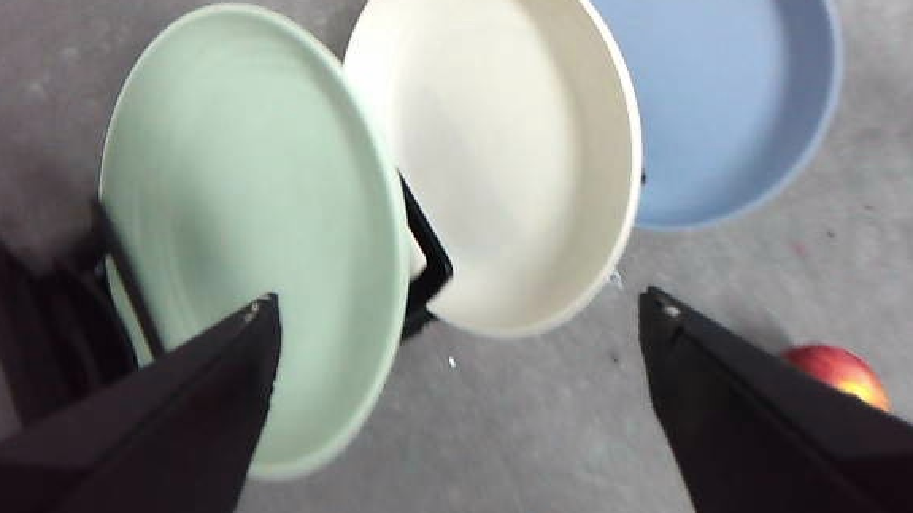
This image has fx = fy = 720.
If the gripper swept sideways toward the red-and-yellow apple @ (840, 370), which of its sides, right or left, would the gripper reach last, as seen from the camera?
right
Which side edge, right or left, would the red-and-yellow apple @ (840, 370) leave the frame through if it took the longest horizontal path out?
left
